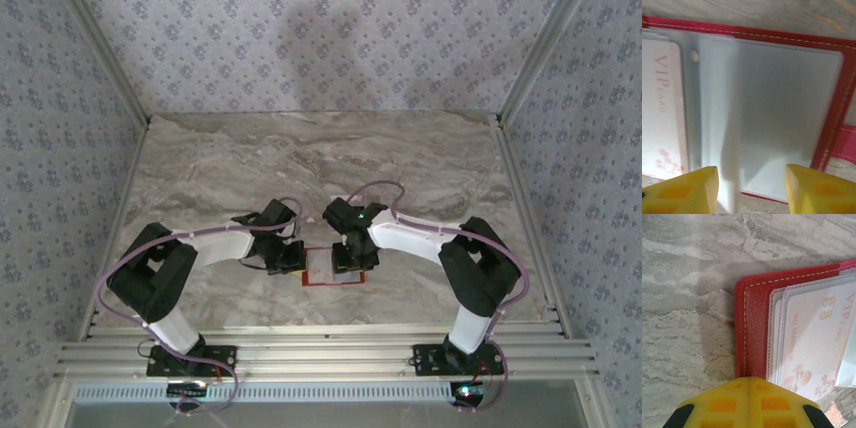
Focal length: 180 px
### How far do the arm's fingertips sit from the pale VIP credit card located at (815,334)? Reply in plain English.
Straight-line range from the fingertips to the pale VIP credit card located at (815,334): 4.6 cm.

